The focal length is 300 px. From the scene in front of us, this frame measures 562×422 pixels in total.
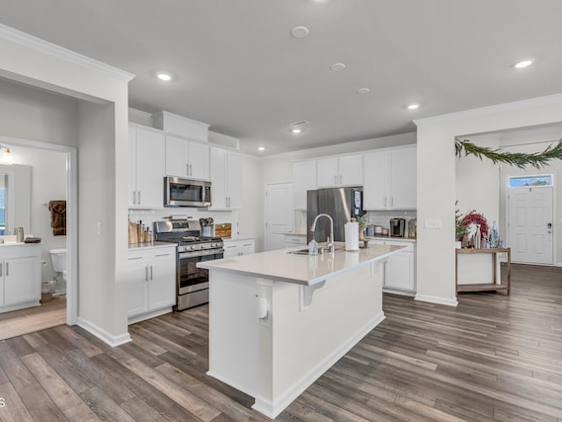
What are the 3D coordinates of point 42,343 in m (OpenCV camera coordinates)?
(-2.35, 1.31, 3.06)

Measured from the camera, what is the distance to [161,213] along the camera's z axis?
177 inches

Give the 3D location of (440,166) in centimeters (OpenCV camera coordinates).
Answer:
(226, -63, 426)

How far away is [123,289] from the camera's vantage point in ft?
10.1

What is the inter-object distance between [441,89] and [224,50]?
7.88 feet

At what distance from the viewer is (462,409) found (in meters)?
1.98

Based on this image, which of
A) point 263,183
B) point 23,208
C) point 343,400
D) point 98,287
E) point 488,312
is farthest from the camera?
point 263,183

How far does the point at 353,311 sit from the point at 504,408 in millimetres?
1315

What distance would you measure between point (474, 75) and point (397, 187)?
2229 mm

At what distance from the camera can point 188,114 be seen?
4.33 meters

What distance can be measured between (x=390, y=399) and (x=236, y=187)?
13.1 feet

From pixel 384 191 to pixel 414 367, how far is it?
317 cm

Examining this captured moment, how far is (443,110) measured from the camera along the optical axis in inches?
157

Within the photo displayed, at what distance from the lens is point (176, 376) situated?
7.98ft

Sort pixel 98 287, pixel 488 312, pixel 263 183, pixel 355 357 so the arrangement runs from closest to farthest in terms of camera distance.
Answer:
pixel 355 357, pixel 98 287, pixel 488 312, pixel 263 183

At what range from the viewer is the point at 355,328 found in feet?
9.94

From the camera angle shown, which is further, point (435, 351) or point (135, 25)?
point (435, 351)

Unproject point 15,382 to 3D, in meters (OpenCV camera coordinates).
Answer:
(-2.03, 1.32, 2.38)

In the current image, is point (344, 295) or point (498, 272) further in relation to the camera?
point (498, 272)

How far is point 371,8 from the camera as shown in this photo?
2048mm

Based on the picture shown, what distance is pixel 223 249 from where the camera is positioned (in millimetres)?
4648

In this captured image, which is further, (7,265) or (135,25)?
(7,265)

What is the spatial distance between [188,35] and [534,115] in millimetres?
3986
